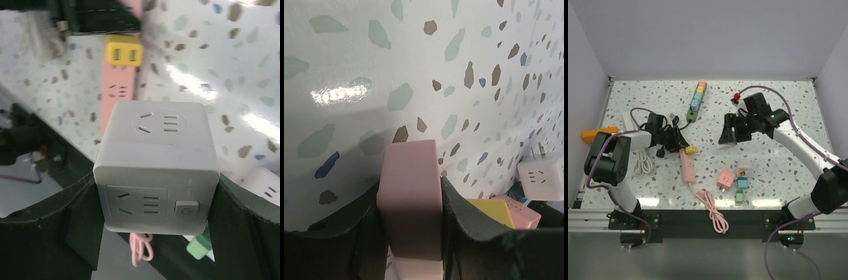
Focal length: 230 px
Relative to the camera, the point at (116, 240) sits at a depth of 0.486 metres.
Seen from the camera, the point at (47, 192) lies further off than the white cube adapter @ (157, 157) by about 0.501 metres.
Checking the point at (22, 174) against the point at (41, 108), the farther from the camera turns out to be the point at (22, 174).
The distance separating the point at (121, 132) and the white cube adapter @ (157, 157) is roughly 0.026 metres.
Measured in 3D, the distance from the point at (116, 240) to the point at (47, 192) is 0.236 metres.
Of the point at (28, 52) and the point at (106, 24), the shallower in depth is the point at (106, 24).
Measured in 3D, the distance from the point at (106, 24) to the point at (28, 52) is 0.292 metres.
The direct distance between the point at (22, 174) and the point at (41, 108) works out to 0.250 metres.
